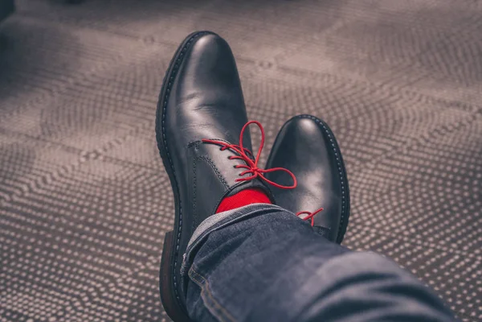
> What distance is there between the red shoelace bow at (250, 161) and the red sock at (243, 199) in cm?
~5.3 centimeters
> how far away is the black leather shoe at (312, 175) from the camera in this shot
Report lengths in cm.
~73.5 centimeters
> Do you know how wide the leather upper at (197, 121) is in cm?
~10.3 centimeters
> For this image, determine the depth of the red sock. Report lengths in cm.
~63.6 centimeters
